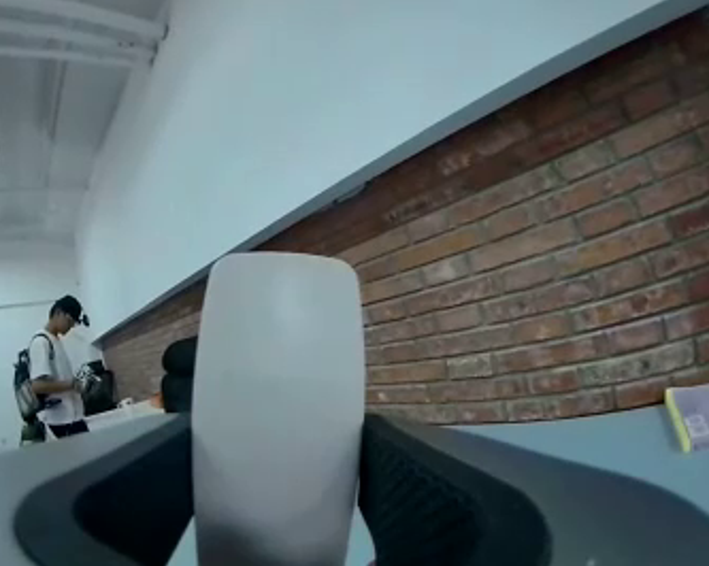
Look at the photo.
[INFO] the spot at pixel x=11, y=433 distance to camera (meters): 2.37
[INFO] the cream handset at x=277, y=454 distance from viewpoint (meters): 0.08
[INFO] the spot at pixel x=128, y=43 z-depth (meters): 1.22
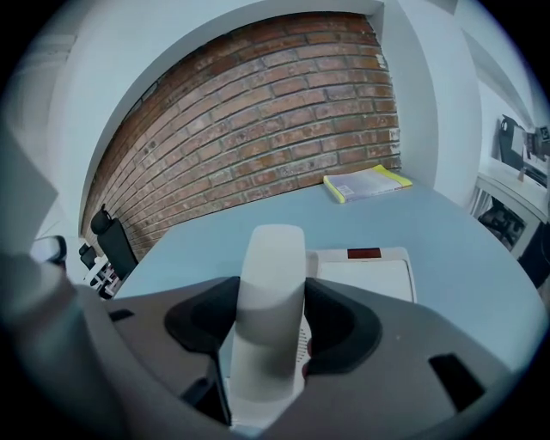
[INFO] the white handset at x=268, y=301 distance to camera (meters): 0.08
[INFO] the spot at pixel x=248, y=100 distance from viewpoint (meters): 0.36
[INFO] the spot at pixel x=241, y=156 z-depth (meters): 0.48
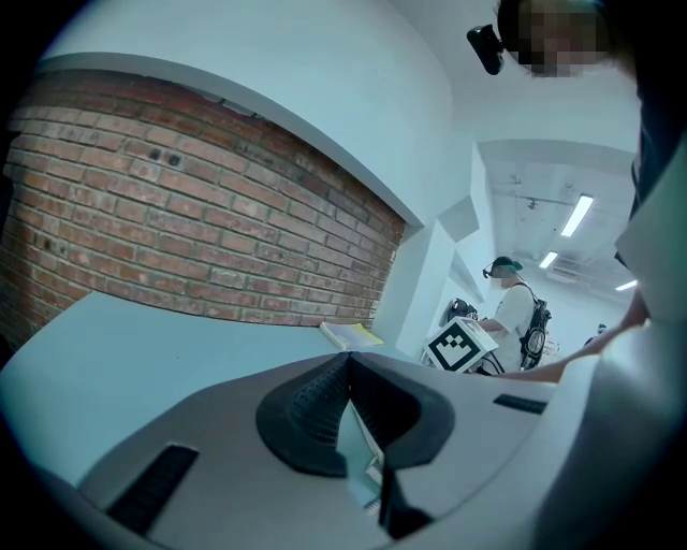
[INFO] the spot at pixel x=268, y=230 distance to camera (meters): 0.51
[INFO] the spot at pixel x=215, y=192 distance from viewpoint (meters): 0.38
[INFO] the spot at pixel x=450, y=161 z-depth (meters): 0.76
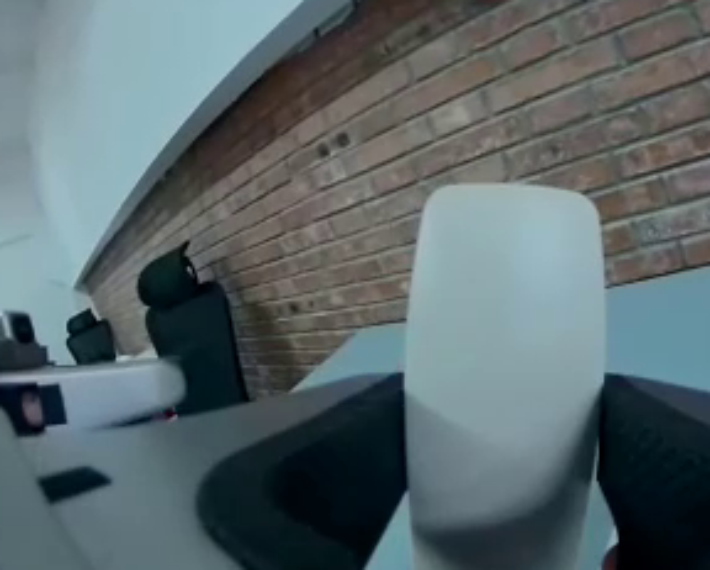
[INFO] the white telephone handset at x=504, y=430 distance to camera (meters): 0.08
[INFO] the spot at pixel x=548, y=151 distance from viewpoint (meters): 0.52
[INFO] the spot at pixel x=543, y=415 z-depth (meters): 0.08
